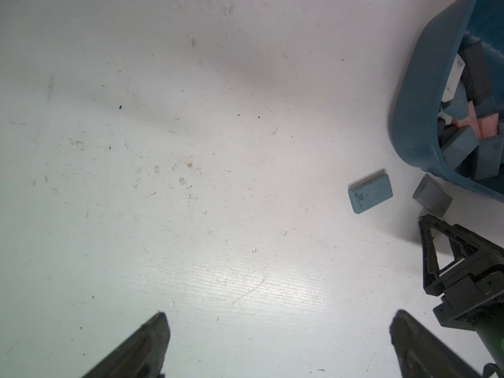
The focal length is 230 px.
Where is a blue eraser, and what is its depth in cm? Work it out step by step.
Pixel: (370, 192)
Opposite edges: (350, 201), (389, 181)
Apparent size = √((389 − 350)² + (201 − 181)²) = 44 px
True size ≈ 4.8 cm
Distance = focal length × true size ÷ apparent size = 230 × 4.8 ÷ 44 = 25.1 cm
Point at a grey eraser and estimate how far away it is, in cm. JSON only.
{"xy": [431, 199], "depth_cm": 25.9}
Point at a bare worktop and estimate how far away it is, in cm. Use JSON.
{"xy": [207, 137], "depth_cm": 19.9}
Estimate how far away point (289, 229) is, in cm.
23.2
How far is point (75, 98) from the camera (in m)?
0.172
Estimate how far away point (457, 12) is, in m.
0.171
